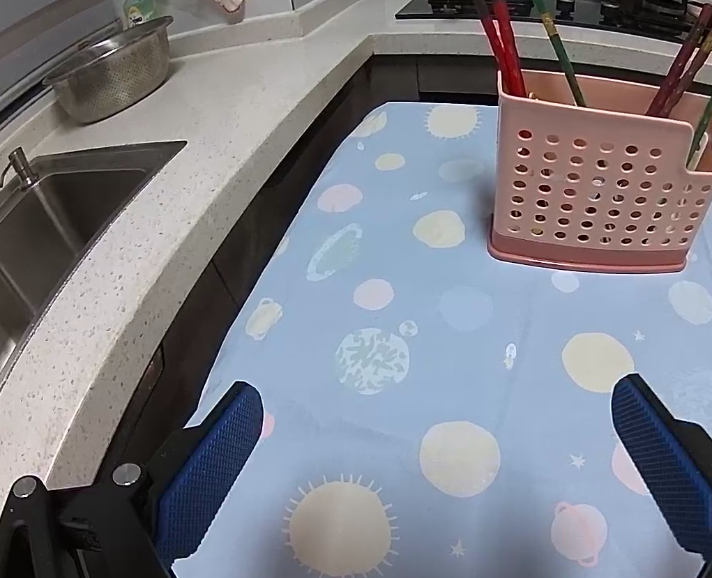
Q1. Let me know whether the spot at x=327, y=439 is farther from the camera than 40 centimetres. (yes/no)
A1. no

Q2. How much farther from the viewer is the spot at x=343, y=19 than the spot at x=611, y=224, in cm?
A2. It's 47.0 centimetres deeper.

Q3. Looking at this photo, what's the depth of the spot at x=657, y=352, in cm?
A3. 25.4 centimetres from the camera.

